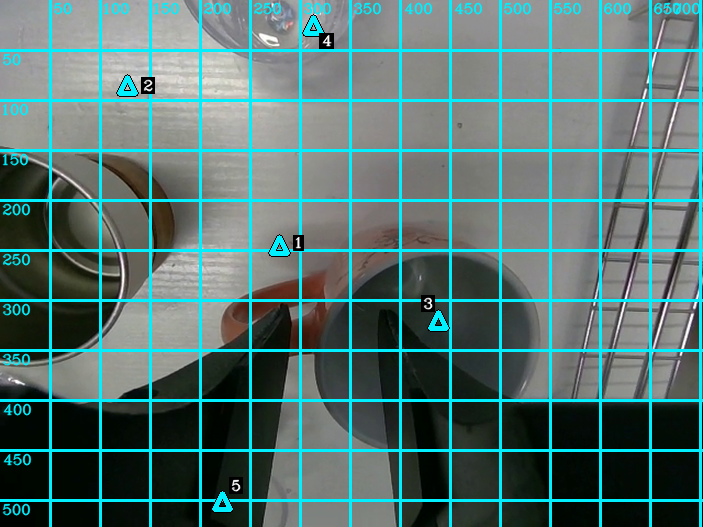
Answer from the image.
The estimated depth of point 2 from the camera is 20.7 centimeters.
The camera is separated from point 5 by 7.8 centimeters.
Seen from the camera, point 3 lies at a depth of 21.7 centimeters.
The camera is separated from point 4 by 20.9 centimeters.
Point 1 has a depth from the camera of 23.8 centimeters.
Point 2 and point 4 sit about 9.5 centimeters from each other.
